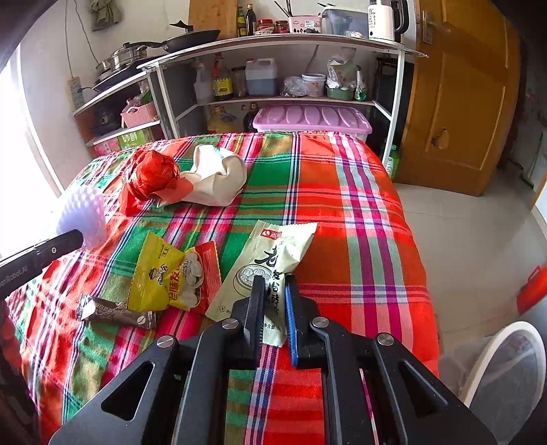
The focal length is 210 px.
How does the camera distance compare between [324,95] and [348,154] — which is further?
[324,95]

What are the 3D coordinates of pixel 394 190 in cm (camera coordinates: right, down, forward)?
(13.8, -4.5, 20.5)

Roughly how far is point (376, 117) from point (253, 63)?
699mm

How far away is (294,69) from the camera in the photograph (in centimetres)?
91.4

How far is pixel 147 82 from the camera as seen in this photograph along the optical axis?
676 millimetres

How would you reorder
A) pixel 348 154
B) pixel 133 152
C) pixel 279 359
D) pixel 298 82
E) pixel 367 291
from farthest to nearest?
pixel 298 82, pixel 133 152, pixel 348 154, pixel 367 291, pixel 279 359

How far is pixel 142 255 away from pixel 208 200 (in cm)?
8.0

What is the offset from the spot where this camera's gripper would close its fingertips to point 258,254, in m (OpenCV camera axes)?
(-0.010, -0.020, 0.013)

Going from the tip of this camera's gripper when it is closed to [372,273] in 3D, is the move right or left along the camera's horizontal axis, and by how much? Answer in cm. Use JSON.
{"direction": "right", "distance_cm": 6.9}

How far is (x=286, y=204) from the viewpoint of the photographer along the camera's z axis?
0.186m

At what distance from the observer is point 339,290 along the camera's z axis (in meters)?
0.127

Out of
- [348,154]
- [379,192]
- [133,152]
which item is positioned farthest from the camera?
[133,152]

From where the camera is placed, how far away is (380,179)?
207 mm

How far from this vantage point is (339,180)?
20.3cm

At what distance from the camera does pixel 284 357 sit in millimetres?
102

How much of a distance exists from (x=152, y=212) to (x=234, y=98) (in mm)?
1038

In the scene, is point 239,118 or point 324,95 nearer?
point 324,95

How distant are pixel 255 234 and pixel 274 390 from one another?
105 millimetres

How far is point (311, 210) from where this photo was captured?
178 mm

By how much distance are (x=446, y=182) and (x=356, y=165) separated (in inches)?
46.29

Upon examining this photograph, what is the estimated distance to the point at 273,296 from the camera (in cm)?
11.1

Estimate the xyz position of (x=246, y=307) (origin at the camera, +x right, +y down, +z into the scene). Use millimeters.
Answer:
(-12, 36, 94)

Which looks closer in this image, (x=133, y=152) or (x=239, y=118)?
(x=133, y=152)

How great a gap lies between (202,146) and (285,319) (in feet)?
0.660

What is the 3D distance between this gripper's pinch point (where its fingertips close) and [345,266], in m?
0.052

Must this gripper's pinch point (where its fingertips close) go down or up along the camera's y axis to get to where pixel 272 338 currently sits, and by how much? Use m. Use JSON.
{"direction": "down", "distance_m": 0.022}

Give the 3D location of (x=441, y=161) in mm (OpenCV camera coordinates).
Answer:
(925, -378, 828)
